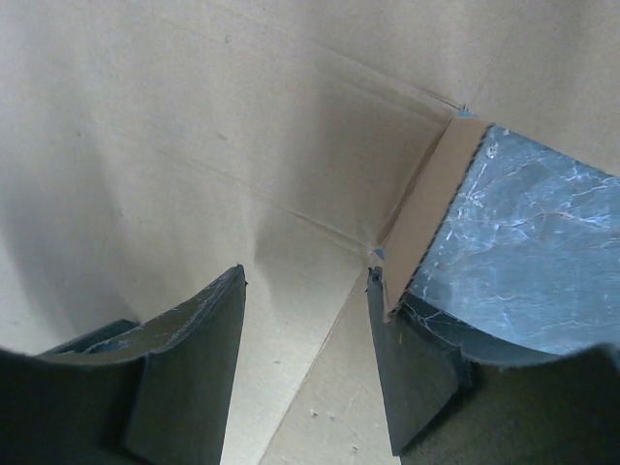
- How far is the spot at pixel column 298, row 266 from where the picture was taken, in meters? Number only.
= 0.162
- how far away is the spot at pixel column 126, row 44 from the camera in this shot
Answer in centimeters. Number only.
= 14.2
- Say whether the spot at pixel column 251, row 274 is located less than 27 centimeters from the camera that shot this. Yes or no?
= yes
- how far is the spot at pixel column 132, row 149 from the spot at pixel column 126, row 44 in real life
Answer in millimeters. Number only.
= 40
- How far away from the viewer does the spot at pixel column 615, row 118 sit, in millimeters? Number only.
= 122
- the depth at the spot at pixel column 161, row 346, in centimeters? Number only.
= 7.5
